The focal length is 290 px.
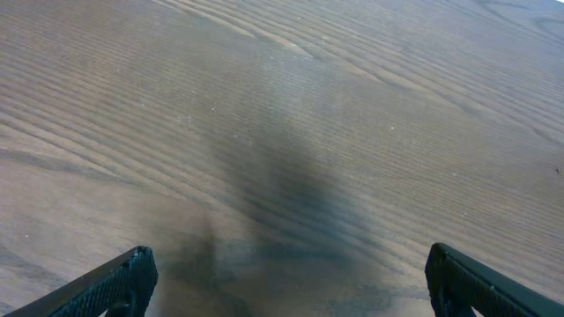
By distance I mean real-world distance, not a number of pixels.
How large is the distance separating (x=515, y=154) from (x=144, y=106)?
0.338 m

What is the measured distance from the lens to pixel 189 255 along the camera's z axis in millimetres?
175

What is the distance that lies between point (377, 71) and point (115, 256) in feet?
0.910

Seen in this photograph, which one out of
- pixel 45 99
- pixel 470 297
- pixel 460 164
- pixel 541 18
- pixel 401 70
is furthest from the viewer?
pixel 541 18

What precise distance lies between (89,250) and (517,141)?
14.70 inches

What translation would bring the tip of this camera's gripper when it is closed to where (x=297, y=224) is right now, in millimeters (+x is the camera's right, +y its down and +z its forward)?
(10, 12, 103)

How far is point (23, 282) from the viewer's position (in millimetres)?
154

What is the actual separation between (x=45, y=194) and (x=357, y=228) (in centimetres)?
20.6

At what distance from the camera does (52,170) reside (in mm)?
186

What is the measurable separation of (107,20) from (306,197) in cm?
24.4

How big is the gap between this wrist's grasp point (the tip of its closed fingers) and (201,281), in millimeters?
97

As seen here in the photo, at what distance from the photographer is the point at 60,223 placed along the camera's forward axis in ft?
0.561

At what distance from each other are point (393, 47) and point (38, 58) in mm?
338

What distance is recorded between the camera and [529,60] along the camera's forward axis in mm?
363

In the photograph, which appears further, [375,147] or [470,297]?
[375,147]

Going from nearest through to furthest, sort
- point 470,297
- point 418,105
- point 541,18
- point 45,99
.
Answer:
point 470,297, point 45,99, point 418,105, point 541,18

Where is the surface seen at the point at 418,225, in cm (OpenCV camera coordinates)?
(10.1, 5.1, 21.4)

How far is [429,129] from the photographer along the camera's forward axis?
267 mm

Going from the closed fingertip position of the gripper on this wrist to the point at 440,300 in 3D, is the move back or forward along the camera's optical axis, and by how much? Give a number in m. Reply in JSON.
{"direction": "back", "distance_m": 0.022}

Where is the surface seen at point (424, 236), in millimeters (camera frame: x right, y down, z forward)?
(104, 58, 211)

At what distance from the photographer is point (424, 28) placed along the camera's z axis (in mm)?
354

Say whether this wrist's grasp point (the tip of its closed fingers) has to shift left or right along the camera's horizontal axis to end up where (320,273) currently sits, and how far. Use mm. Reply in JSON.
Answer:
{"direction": "right", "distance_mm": 25}

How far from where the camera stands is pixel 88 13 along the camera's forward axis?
0.263 metres

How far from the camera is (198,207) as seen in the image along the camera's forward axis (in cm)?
19.2

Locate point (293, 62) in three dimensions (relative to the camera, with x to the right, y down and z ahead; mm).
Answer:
(9, -93, 278)

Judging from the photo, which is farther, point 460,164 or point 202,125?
point 460,164

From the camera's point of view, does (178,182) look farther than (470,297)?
Yes
